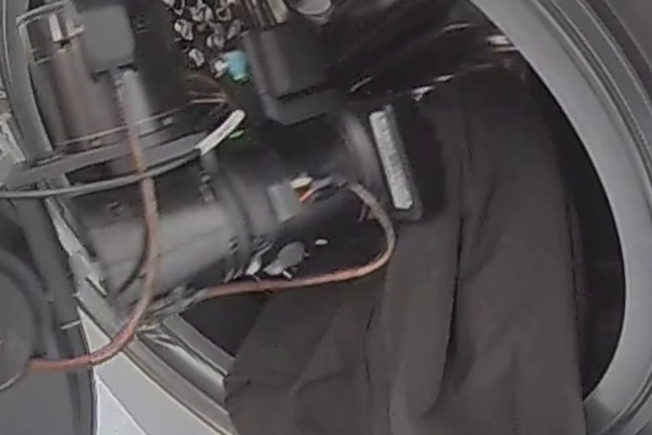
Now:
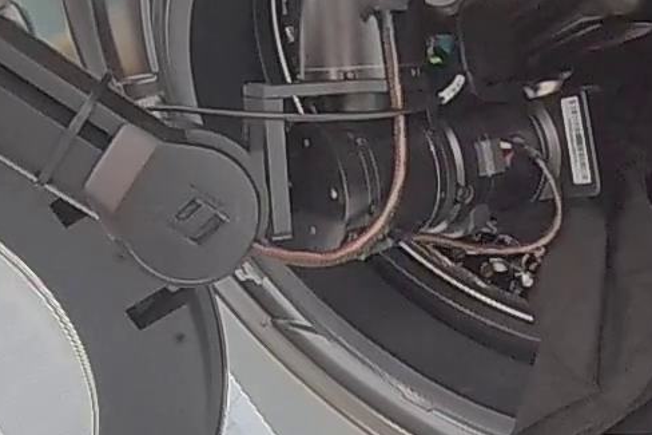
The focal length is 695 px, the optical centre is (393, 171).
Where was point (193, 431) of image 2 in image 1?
out of view
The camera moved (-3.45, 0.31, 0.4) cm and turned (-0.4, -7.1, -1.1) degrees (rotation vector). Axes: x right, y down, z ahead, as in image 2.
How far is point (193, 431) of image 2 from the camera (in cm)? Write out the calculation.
Match in image 1: out of view, so can't triangulate
Depth ≈ 41.5 cm
